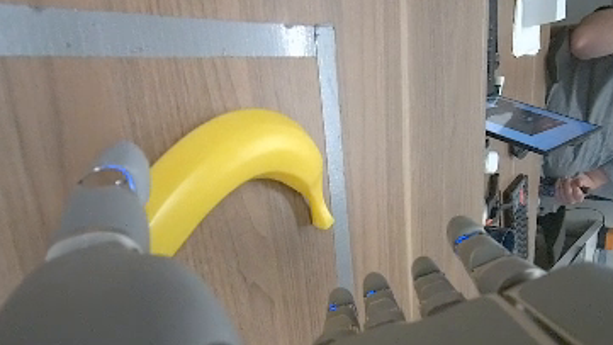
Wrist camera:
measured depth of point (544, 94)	1.13 m
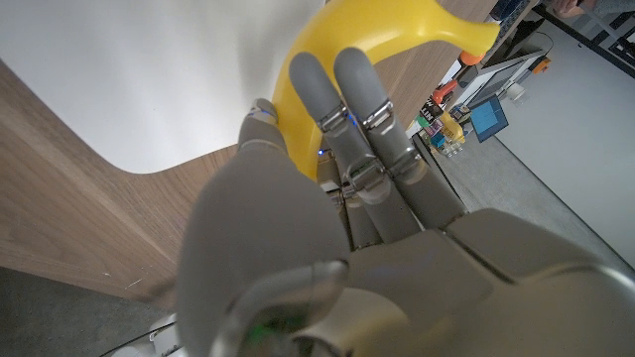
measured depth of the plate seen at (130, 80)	0.16 m
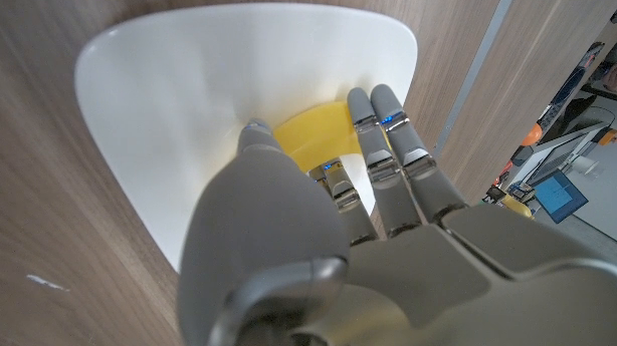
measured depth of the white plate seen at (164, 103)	0.12 m
